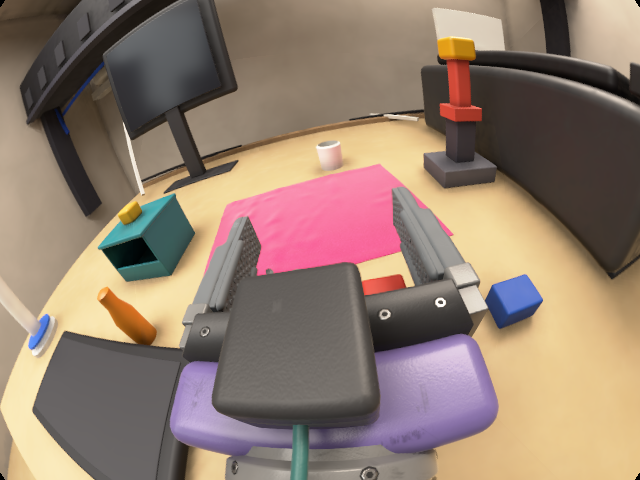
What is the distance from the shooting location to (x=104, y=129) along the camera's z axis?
3.947ft

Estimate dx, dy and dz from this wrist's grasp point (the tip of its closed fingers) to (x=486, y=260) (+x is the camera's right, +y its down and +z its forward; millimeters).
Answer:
(200, 39, 82)

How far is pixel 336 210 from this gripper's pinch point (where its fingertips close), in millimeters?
234

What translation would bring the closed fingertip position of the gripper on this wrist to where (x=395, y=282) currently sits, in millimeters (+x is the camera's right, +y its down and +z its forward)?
(45, 40, -19)

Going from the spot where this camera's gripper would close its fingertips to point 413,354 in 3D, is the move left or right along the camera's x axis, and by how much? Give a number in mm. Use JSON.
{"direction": "right", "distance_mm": 23}

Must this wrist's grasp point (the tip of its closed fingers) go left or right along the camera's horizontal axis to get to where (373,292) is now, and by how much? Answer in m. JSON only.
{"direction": "right", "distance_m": 0.030}

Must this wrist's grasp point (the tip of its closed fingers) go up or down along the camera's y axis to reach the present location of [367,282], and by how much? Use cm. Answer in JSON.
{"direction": "down", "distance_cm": 4.1}

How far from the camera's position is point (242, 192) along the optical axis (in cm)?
54.2

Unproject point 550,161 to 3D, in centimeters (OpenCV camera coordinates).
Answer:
(35.0, -11.9, 22.7)

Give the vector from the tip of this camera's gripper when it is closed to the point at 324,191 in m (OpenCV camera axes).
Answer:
(0.007, -0.079, 0.292)

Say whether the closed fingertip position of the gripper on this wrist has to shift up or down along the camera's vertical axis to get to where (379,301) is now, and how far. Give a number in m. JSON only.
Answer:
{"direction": "down", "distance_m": 0.033}

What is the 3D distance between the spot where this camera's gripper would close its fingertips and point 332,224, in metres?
0.203

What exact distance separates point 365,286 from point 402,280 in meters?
0.023

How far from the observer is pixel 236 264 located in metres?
0.120

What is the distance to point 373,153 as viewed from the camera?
1.864 feet

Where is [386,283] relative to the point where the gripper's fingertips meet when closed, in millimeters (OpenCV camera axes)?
(39, 41, -18)

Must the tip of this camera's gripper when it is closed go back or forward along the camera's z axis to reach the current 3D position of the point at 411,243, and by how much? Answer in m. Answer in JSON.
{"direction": "back", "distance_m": 0.041}

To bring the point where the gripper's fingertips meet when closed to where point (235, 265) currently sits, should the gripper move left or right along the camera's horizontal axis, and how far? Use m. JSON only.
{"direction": "left", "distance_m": 0.045}
